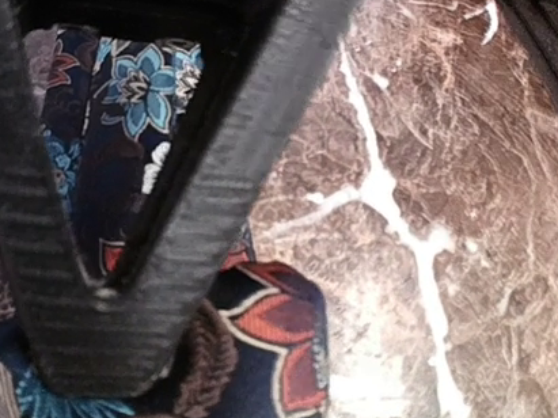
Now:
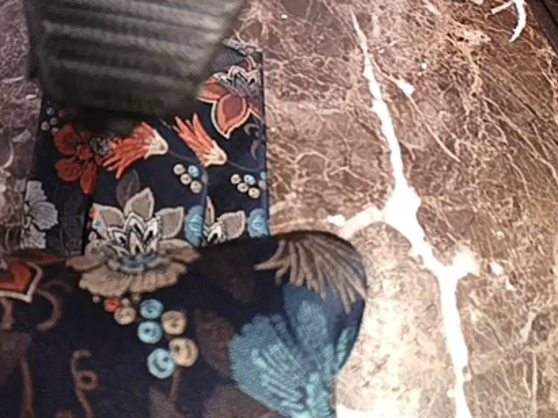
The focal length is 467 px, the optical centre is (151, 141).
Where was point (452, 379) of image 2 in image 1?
[433, 348]
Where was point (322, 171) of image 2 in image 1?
[301, 154]
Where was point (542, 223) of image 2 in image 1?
[514, 206]
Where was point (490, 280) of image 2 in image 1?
[465, 256]
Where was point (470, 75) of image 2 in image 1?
[443, 73]
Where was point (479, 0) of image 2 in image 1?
[453, 7]
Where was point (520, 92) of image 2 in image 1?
[491, 89]
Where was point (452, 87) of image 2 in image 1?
[425, 83]
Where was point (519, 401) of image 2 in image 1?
[499, 371]
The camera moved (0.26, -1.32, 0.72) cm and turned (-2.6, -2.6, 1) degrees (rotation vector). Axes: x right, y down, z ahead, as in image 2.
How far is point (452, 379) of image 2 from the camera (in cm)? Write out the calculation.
Match in image 1: (433, 348)
Lens distortion: too large to triangulate
Depth ~ 9.8 cm
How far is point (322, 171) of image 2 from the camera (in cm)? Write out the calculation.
Match in image 1: (301, 154)
Lens distortion: too large to triangulate
Depth ~ 14.4 cm
